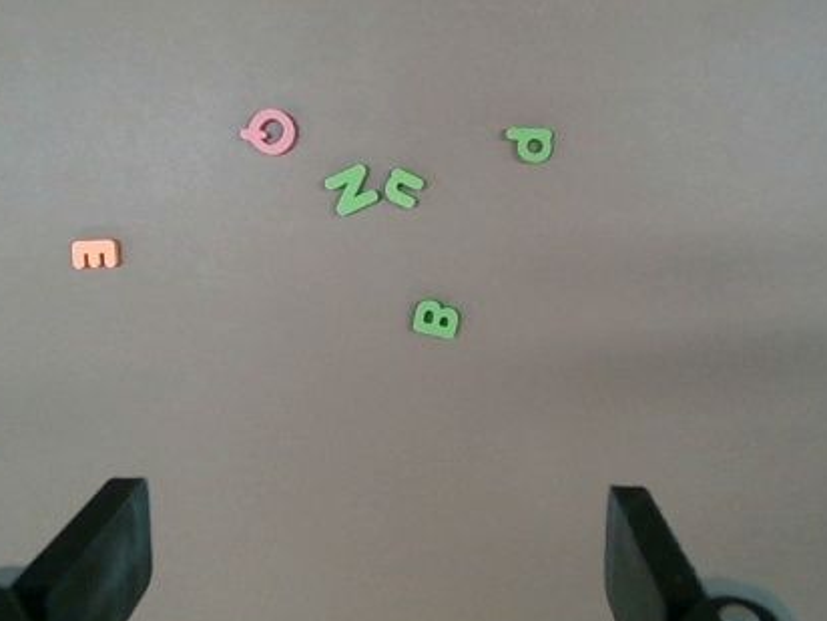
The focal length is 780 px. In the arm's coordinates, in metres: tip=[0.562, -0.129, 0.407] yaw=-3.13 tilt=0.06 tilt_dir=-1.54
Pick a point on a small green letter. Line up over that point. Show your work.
Small green letter: at (436, 320)
Going straight down, the gripper lands at: (416, 299)
Offset right in the picture ≈ 0.015 m
Offset up in the picture ≈ -0.016 m
Picture right, in the arm's axes = (cos(yaw), sin(yaw)) = (cos(-3.13), sin(-3.13)) = (-1.000, -0.012)
Picture up, in the arm's axes = (-sin(yaw), cos(yaw)) = (0.012, -1.000)
Move = offset right × picture right + offset up × picture up = 0.015 × (-1.000, -0.012) + (-0.016) × (0.012, -1.000) = (-0.015, 0.016) m
Goal = tip + move = (0.562, -0.129) + (-0.015, 0.016) = (0.547, -0.113) m
Length of the move = √((-0.015)² + 0.016²) = 0.022 m
Lined up already (within 0.02 m)? 0.022 ≥ 0.02, so no
